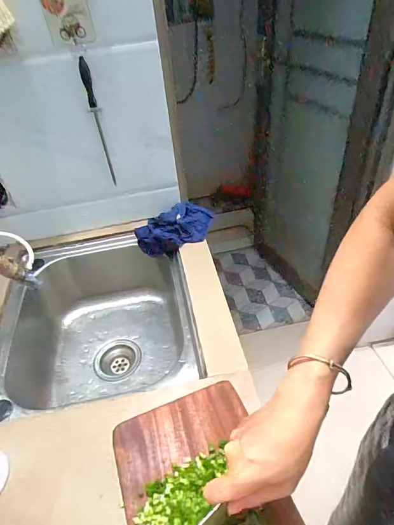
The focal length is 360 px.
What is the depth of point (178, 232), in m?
0.786
